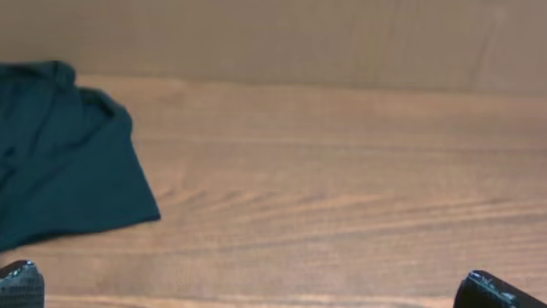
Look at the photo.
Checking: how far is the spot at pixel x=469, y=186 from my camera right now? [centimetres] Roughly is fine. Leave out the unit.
47
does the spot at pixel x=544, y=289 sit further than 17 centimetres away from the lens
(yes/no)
yes
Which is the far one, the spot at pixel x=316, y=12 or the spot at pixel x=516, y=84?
spot at pixel x=516, y=84
